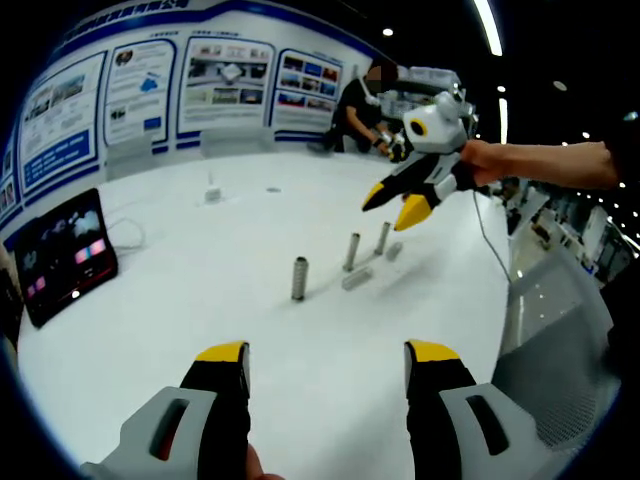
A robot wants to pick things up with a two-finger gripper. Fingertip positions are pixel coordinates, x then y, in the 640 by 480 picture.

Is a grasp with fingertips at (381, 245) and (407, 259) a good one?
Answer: No

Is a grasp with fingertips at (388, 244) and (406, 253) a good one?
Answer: Yes

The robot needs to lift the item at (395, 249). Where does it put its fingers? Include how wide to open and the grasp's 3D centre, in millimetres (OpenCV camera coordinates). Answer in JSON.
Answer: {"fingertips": [[383, 241], [411, 257]], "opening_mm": 62, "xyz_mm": [135, 8, 371]}

